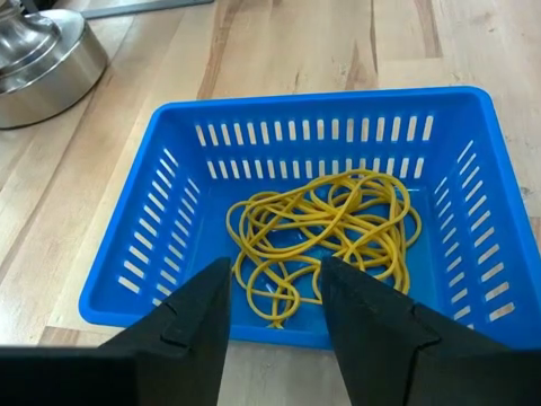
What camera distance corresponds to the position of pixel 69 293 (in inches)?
7.74

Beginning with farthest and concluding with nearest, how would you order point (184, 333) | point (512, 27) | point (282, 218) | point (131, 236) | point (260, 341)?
point (512, 27) → point (282, 218) → point (131, 236) → point (260, 341) → point (184, 333)

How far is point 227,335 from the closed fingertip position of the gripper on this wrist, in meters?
0.026

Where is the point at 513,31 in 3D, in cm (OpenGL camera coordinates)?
(16.8, 11.9, -26.5)

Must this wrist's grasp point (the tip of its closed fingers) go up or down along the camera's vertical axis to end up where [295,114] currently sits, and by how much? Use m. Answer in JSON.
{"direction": "up", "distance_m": 0.062}

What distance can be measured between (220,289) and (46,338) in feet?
0.513

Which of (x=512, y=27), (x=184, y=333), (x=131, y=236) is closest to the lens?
(x=184, y=333)

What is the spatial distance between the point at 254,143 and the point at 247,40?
15.9 cm

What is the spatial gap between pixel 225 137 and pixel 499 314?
0.141 metres

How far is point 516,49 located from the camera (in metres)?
0.254

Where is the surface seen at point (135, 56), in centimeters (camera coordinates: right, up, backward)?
(-12.2, 13.2, -32.3)

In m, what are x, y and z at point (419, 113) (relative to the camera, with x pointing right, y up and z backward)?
(0.067, 0.040, -0.169)

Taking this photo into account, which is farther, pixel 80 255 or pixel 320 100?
pixel 80 255

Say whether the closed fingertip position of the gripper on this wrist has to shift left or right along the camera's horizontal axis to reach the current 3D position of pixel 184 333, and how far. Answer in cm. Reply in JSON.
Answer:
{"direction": "left", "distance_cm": 1.7}

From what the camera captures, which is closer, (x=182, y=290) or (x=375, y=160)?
(x=182, y=290)

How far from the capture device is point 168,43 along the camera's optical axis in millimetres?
327

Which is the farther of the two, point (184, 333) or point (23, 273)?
point (23, 273)

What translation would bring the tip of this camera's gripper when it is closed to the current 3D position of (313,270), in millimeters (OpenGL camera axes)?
(19, -13, -71)

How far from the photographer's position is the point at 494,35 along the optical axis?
0.871 feet

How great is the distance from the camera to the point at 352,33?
292 mm

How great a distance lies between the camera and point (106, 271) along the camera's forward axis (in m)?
0.138

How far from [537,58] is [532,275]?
0.198 m

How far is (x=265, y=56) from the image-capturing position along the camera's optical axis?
11.49 inches

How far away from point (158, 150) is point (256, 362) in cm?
11.1

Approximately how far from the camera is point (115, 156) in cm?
25.4

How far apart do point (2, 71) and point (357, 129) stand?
272 mm

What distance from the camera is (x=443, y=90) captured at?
0.162m
